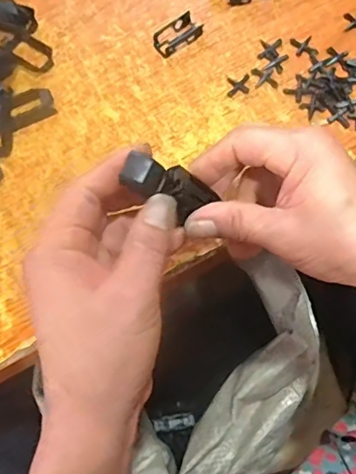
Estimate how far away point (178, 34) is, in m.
0.394
